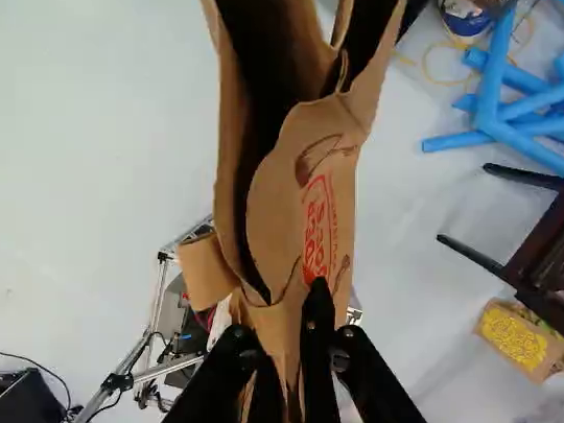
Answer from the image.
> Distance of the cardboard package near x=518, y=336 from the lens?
Roughly 40.9 in
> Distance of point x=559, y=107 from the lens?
Roughly 34.2 in
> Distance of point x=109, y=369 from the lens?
Roughly 56.7 in
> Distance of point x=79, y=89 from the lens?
Roughly 43.6 in
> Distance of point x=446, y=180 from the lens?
Roughly 42.1 in
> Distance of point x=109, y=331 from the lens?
Roughly 54.9 in
